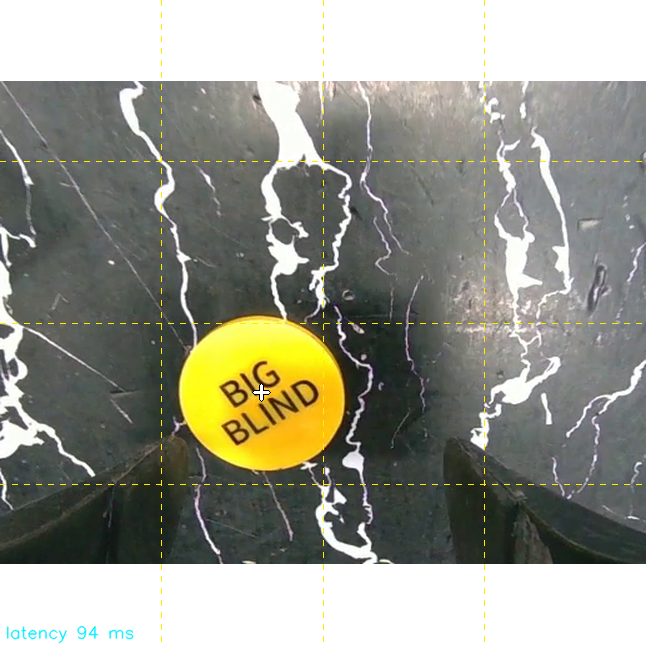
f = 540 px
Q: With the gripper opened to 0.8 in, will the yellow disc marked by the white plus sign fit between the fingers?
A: no
